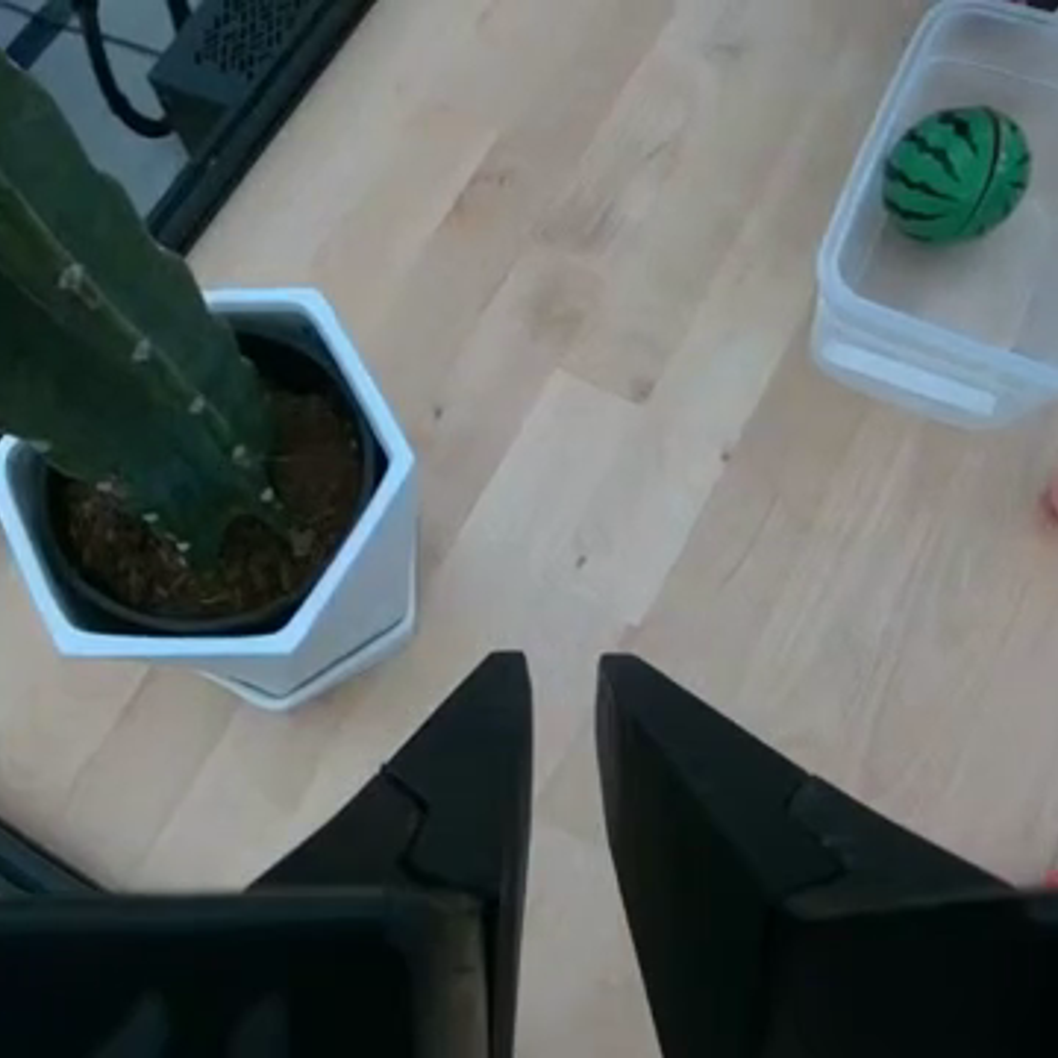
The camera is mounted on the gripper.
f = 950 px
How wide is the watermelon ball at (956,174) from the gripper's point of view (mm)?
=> To grasp the watermelon ball at (956,174), the gripper must open about 64 mm.
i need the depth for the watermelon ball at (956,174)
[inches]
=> Along the camera's viewing axis, the watermelon ball at (956,174) is 17.1 in out.
